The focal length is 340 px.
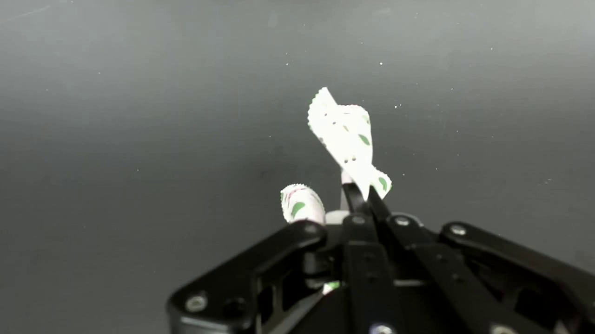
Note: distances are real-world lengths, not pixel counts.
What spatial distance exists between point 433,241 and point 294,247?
0.151ft

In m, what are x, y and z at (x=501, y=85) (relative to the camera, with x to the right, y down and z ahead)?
(0.268, -0.111, 0.453)

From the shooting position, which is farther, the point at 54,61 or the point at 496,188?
the point at 496,188

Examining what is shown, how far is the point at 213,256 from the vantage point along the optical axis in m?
0.479

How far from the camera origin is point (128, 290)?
19.04 inches

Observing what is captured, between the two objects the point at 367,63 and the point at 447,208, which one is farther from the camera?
the point at 447,208

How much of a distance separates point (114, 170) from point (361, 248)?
1.436 ft

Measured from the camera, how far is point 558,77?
0.455 m

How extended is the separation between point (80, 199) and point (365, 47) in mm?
426

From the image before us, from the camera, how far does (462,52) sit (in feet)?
1.453

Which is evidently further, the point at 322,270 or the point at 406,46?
the point at 406,46

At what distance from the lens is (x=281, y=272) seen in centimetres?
10.5

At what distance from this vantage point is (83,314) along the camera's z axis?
19.20 inches

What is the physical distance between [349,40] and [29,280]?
545 mm

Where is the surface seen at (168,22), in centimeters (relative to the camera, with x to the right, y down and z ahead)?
(-16.3, -18.1, 42.2)

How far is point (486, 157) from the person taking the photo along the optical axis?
47.0 cm

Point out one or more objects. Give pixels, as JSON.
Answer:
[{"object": "towel", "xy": [346, 131]}]

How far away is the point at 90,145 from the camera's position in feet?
1.459
